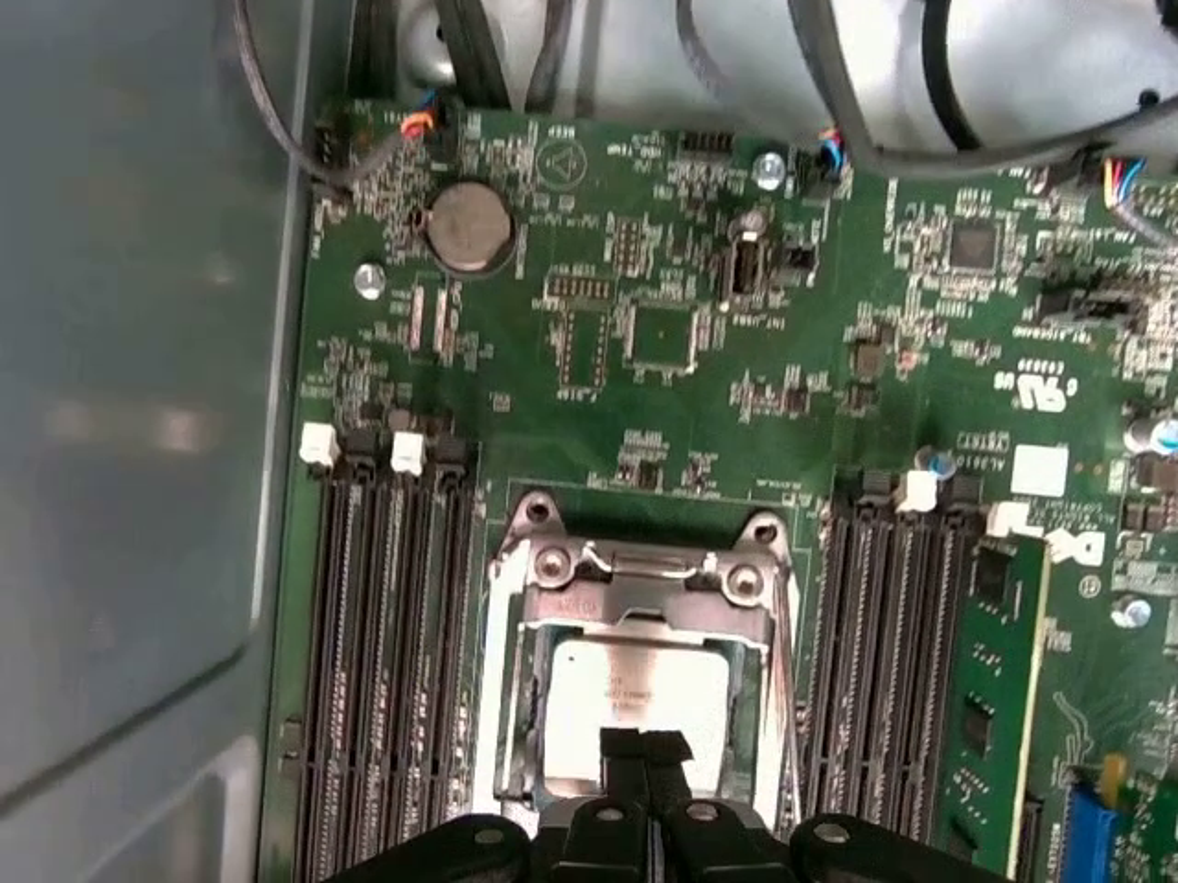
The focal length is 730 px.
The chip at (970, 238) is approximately 1.1cm in width.
